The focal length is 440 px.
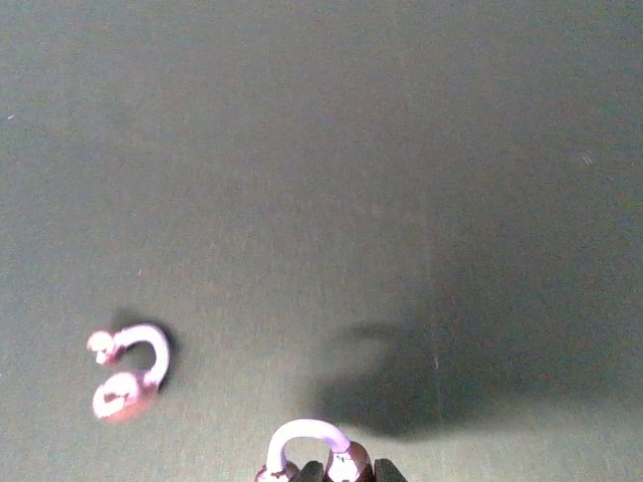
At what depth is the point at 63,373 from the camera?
15.4cm

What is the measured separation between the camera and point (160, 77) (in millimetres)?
147

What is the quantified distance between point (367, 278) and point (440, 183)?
0.03 meters

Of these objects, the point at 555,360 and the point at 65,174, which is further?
the point at 65,174

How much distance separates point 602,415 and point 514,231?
0.05m

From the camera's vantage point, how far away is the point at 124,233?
5.87 inches

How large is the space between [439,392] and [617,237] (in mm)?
60

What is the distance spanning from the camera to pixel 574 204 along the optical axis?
0.353 ft

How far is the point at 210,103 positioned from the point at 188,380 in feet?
0.29

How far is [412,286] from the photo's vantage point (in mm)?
119

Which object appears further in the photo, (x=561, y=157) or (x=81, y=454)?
(x=81, y=454)

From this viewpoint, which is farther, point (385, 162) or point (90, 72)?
point (90, 72)

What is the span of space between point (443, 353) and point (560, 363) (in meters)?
0.03

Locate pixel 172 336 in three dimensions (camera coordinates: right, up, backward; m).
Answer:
(-0.048, -0.031, -0.142)

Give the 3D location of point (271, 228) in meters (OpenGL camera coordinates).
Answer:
(-0.015, 0.004, -0.133)

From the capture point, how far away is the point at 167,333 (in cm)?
14.2

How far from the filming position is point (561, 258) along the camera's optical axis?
4.25 inches

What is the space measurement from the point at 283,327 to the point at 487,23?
10.3cm

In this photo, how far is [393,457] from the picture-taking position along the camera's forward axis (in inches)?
4.68

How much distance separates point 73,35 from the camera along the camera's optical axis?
15.9cm

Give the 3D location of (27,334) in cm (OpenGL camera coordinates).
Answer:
(-10.6, -3.4, -16.0)
